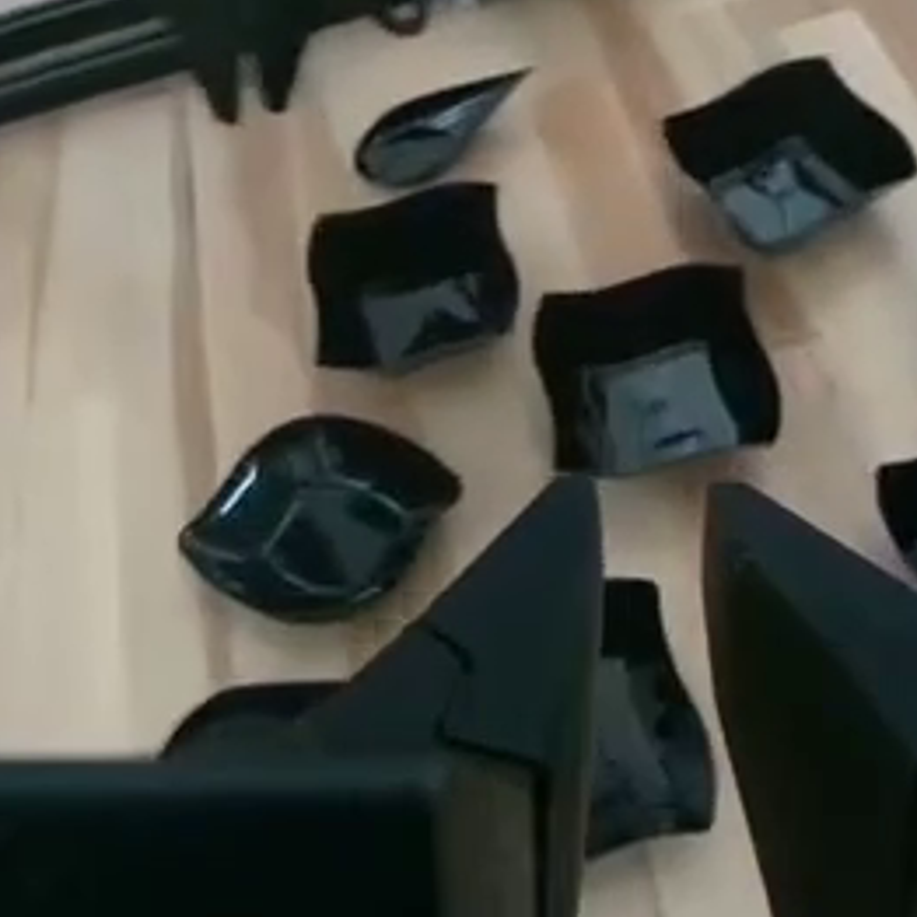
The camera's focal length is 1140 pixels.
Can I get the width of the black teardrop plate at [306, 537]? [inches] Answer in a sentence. I'd say 3.2 inches.
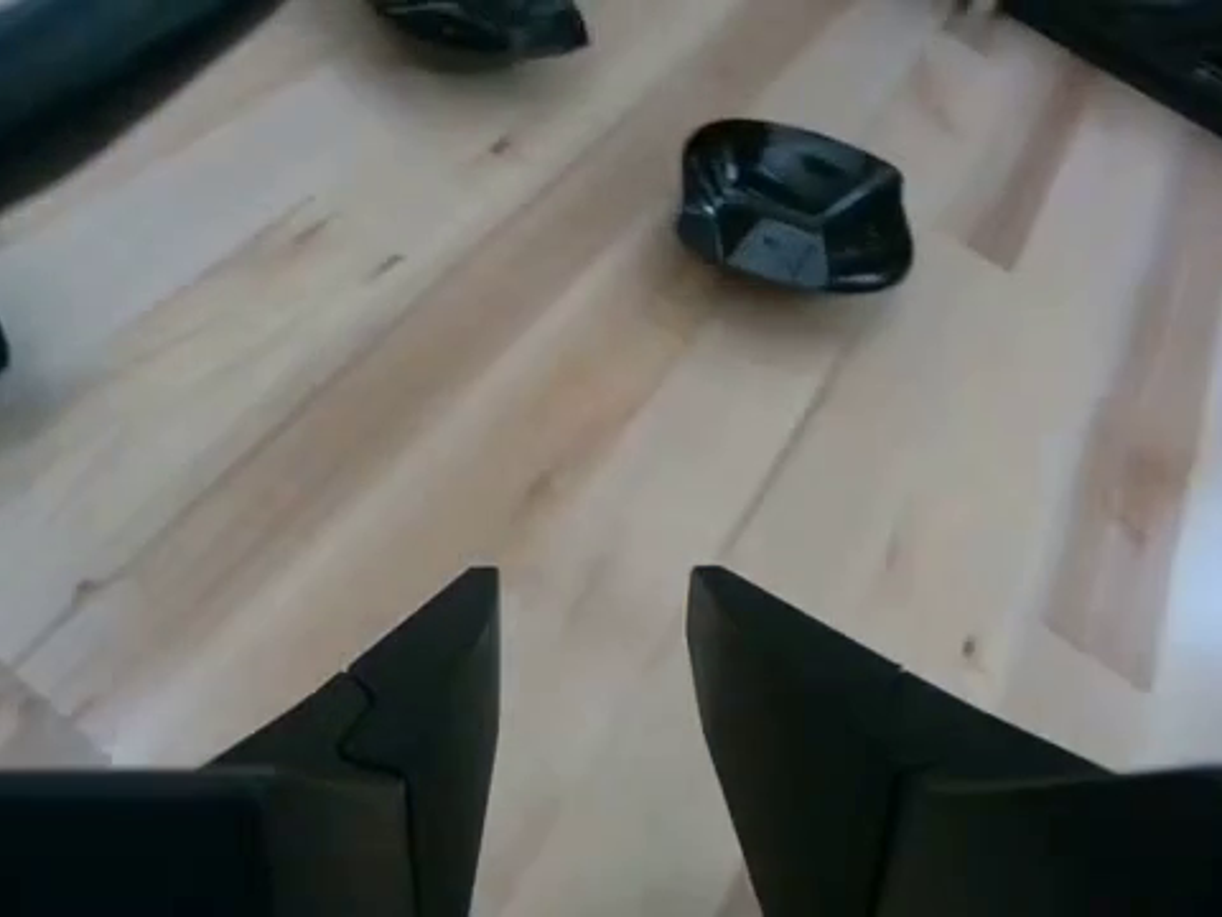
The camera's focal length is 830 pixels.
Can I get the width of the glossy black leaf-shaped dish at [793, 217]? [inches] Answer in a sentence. I'd say 3.4 inches.
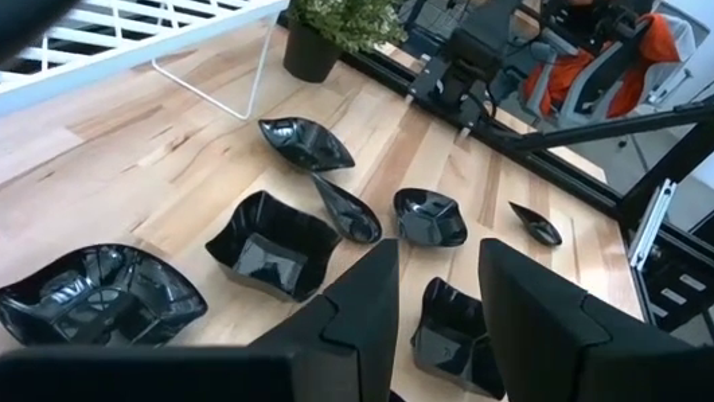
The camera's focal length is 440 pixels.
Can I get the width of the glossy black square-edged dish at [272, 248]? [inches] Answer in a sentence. I'd say 3.6 inches.
